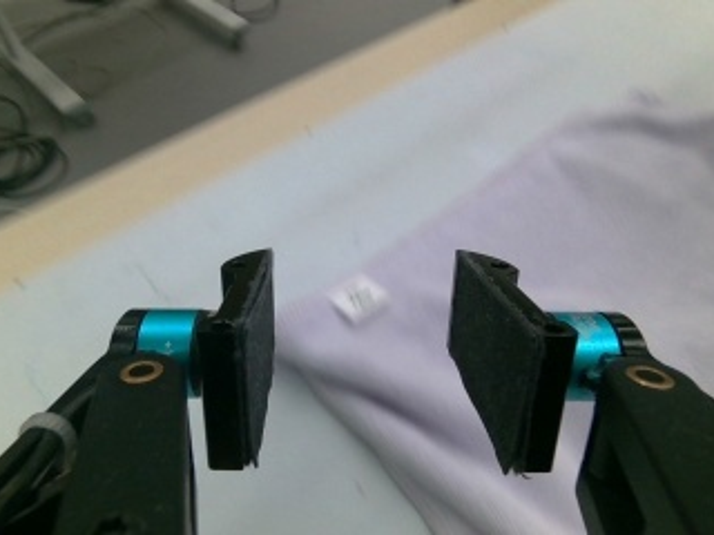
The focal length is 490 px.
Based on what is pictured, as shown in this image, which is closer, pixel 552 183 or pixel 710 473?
pixel 710 473

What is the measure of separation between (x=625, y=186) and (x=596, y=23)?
19.7 centimetres

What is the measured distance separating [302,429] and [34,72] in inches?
64.93

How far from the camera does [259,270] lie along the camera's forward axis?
9.3 centimetres

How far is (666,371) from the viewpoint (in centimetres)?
7.4

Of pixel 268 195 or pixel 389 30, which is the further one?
pixel 389 30

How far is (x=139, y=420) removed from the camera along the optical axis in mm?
57

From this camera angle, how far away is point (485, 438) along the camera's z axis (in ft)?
0.694

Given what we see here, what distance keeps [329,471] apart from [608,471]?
0.491 feet

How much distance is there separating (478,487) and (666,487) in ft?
0.525

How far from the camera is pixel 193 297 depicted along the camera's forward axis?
24.9 centimetres

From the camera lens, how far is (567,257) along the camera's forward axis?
26.8 cm

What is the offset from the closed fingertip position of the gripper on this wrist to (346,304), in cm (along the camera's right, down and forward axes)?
(-0.6, 1.1, 13.4)

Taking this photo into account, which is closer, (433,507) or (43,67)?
(433,507)

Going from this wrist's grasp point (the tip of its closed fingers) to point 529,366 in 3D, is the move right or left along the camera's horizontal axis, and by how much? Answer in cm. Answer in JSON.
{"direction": "right", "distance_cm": 2.6}

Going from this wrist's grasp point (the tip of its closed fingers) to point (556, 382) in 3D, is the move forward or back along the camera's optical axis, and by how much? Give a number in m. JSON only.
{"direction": "back", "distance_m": 0.039}

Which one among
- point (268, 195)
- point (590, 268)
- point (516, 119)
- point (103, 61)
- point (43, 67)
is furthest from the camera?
point (103, 61)

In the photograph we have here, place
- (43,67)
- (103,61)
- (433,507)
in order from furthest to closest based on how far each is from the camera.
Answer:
(103,61)
(43,67)
(433,507)

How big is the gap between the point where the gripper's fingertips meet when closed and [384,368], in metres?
0.122

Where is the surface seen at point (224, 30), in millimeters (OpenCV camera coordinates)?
(-446, -796, 1583)

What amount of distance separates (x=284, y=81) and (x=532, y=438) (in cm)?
154.0

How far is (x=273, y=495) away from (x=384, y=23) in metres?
1.746

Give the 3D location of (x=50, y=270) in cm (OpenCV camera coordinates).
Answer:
(-17.2, 0.2, 25.7)

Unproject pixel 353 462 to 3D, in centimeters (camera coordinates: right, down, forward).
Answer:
(-0.2, 8.2, 20.3)

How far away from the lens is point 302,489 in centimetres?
19.6

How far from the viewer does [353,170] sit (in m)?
0.308

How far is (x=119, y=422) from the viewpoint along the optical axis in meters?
0.057
